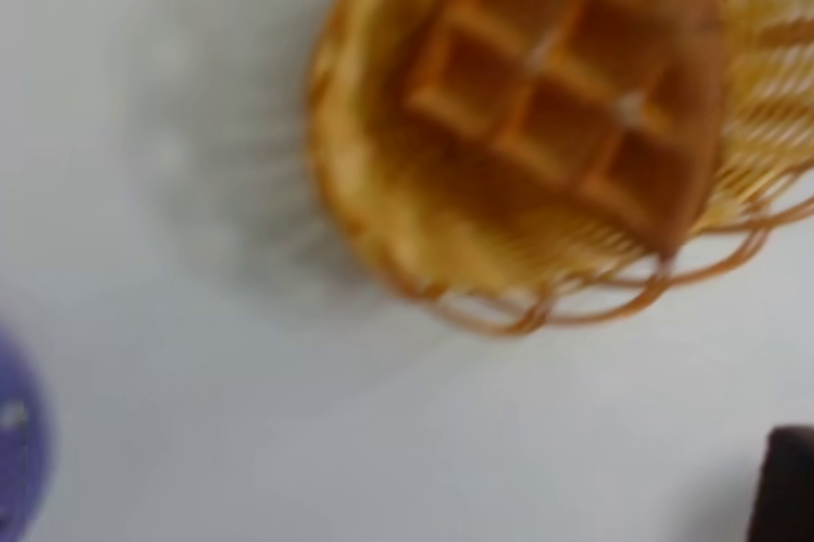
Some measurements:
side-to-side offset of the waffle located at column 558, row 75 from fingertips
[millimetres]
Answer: right 45 millimetres
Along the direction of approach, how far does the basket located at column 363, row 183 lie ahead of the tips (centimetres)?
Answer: ~11.5 centimetres
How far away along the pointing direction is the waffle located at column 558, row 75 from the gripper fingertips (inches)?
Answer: ~3.8 inches
